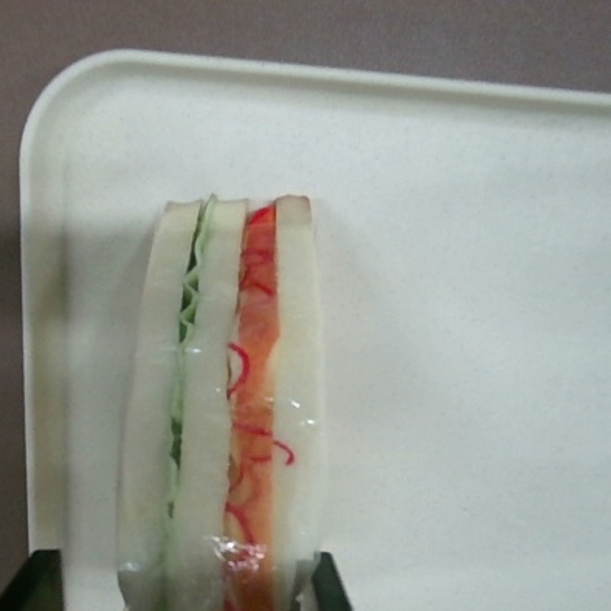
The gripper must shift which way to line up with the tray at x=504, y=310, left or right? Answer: right
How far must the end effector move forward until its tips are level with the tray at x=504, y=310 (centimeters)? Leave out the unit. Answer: 5.3
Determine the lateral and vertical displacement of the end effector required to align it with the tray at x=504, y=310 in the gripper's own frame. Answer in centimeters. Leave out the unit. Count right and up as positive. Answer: 10.6, 6.8
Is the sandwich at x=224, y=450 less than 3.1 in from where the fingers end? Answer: yes
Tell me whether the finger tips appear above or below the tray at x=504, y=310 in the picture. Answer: below
